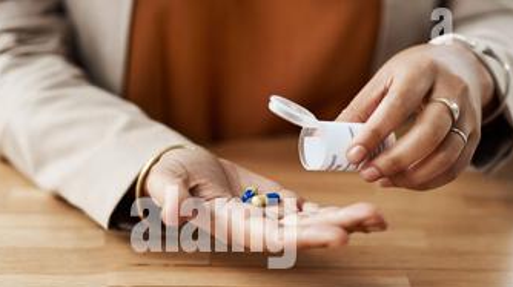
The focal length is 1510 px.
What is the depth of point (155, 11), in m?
1.204
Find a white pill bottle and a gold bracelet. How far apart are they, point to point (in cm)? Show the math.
White pill bottle: at (321, 137), depth ≈ 101.5 cm
Gold bracelet: at (146, 172), depth ≈ 107.0 cm
Gap in the image plane ≈ 12.2 cm
Depth gap = 107.0 − 101.5 = 5.5 cm
Straight-line distance = √(gap in the image plane² + depth gap²) = √(12.2² + 5.5²) = 13.4 cm
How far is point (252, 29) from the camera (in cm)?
124.6
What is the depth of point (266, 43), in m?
1.256
